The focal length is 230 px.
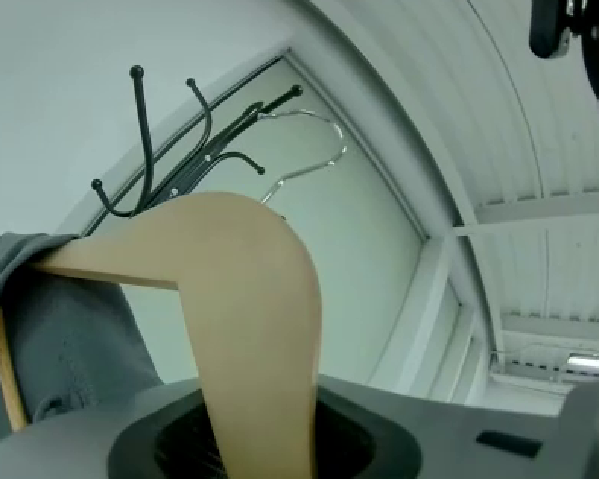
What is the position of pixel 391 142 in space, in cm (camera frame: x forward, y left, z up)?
(127.7, -53.3, 55.8)

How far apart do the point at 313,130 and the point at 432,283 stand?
1.169 meters

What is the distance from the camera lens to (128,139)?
0.483m

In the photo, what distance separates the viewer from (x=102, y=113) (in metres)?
0.446

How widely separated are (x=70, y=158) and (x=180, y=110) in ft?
1.118

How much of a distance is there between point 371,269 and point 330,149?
684mm

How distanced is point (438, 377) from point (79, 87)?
276.7 cm

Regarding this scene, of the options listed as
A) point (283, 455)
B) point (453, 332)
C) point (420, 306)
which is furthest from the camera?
point (453, 332)

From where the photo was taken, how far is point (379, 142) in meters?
1.312

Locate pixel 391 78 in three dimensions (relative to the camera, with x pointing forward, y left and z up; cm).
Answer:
(108.4, -50.1, 84.2)

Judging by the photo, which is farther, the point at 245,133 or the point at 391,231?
the point at 391,231

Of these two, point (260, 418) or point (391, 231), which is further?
point (391, 231)

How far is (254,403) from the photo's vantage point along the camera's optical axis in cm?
6.8

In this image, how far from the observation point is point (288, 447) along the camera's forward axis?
6.5 centimetres

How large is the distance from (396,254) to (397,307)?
339 millimetres

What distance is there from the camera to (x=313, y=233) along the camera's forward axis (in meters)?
1.049

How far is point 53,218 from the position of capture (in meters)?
0.355

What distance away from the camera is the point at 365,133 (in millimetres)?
1299

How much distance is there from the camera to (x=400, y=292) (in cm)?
144.8

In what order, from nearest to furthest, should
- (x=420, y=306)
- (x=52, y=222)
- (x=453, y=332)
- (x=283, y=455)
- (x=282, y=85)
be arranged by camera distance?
1. (x=283, y=455)
2. (x=52, y=222)
3. (x=282, y=85)
4. (x=420, y=306)
5. (x=453, y=332)

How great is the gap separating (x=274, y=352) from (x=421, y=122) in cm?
149.0

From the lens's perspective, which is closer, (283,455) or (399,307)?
(283,455)

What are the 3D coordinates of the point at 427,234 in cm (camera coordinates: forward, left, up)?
(164.5, -95.1, 4.7)
